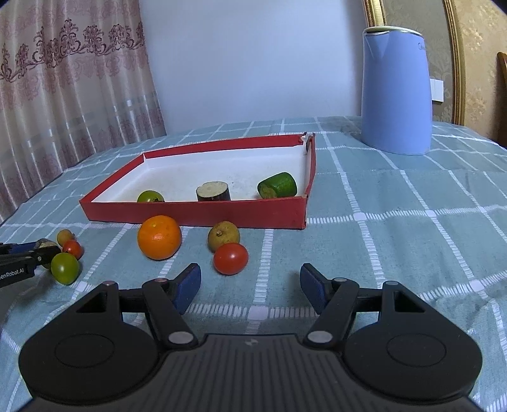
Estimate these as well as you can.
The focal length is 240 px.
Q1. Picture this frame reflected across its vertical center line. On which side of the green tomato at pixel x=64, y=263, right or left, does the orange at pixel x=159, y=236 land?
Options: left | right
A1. left

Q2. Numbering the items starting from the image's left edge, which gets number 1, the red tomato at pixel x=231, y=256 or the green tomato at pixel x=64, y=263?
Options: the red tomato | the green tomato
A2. the green tomato

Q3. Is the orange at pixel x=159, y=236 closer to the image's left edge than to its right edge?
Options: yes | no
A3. yes

